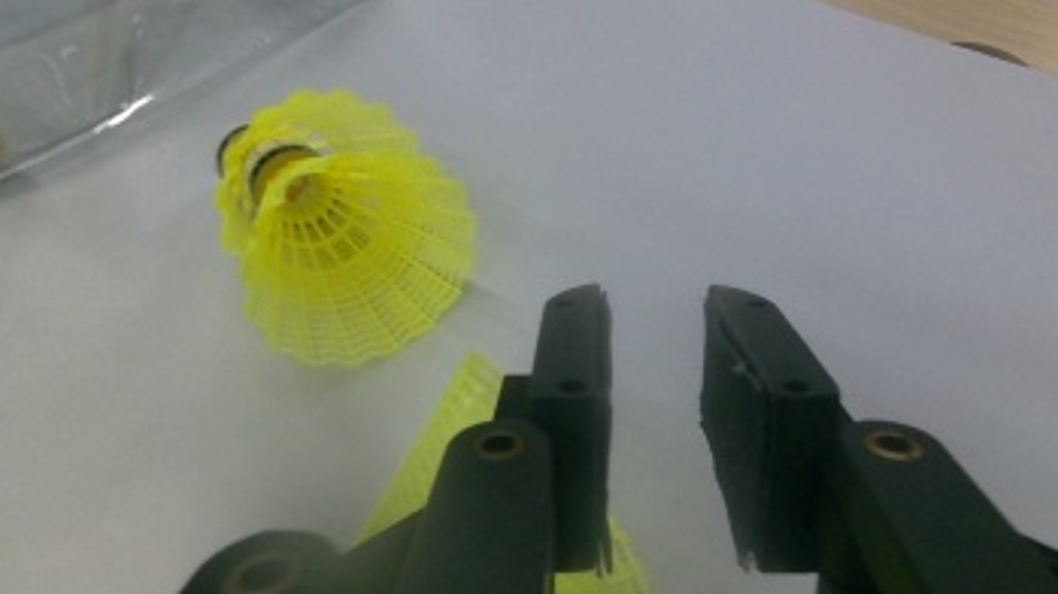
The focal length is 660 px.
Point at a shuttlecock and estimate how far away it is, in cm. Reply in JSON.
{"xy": [350, 228], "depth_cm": 21.6}
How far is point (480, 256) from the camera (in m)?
0.221
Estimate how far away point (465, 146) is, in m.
0.255
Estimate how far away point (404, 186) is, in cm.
20.0
